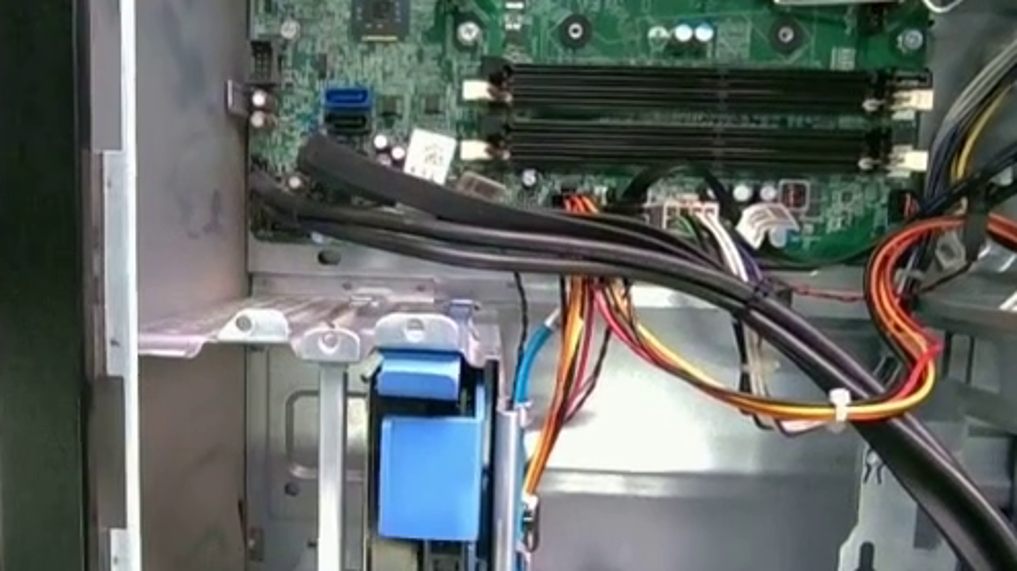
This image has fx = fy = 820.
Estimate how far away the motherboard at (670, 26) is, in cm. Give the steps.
Real size ≈ 24.6 cm
Endpoints: (253, 1), (928, 42)
Size in the image = √((928 − 253)² + (42 − 1)²) = 676 px
Distance from the camera = focal length × real size ÷ size in the image = 820 × 24.6 ÷ 676 = 29.8 cm
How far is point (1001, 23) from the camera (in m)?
0.29
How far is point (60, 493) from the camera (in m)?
0.16
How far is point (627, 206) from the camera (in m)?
0.29
